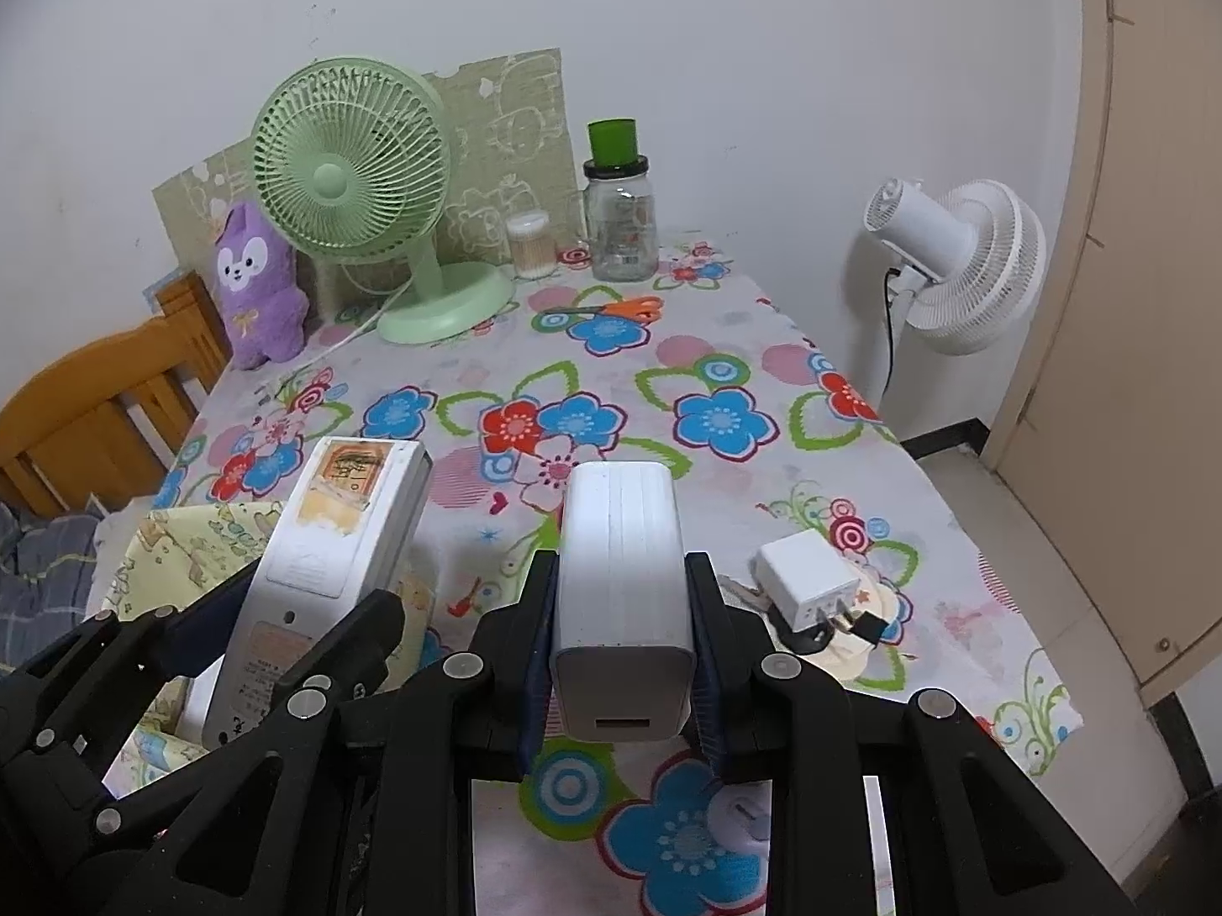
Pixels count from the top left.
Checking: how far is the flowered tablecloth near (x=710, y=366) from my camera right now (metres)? The depth is 0.45 m.
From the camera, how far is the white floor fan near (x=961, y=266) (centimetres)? I'd say 59 cm.
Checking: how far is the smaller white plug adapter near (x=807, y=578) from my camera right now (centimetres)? 24 cm from the camera.
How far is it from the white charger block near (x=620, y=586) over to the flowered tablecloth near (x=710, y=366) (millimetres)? The distance is about 369 mm.
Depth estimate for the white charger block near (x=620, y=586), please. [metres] The depth is 0.10 m.
